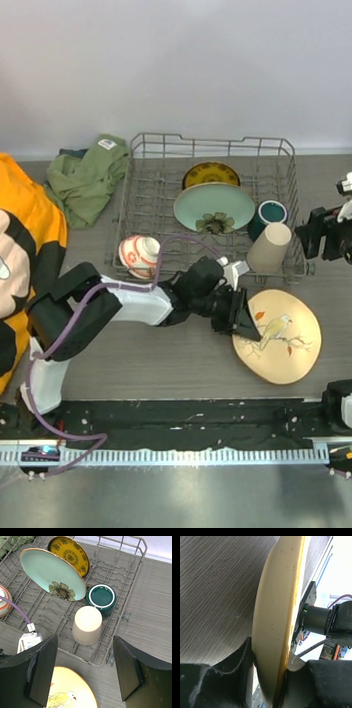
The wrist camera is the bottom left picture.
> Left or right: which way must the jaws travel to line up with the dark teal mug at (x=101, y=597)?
right
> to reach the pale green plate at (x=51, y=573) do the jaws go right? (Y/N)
N
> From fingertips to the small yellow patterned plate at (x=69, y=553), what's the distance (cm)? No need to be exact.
38
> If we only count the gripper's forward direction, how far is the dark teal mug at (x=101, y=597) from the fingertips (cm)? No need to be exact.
21
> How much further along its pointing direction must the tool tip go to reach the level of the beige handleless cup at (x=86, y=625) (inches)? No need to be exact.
4
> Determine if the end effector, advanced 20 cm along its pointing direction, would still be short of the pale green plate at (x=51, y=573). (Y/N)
Y
